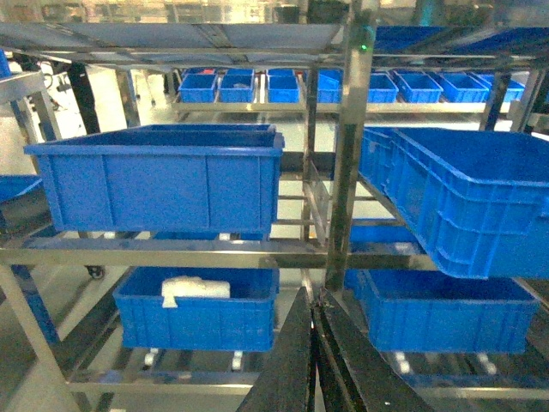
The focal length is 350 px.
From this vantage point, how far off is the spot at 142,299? I'd say 88.1 cm.
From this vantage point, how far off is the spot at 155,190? I'd say 65.7 cm.
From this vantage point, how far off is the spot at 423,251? I'd say 65.0 cm.
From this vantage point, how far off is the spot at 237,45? I'd say 67.9 cm.
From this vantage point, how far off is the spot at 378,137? I'd say 99.5 cm.
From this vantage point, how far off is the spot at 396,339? I'd say 93.1 cm.
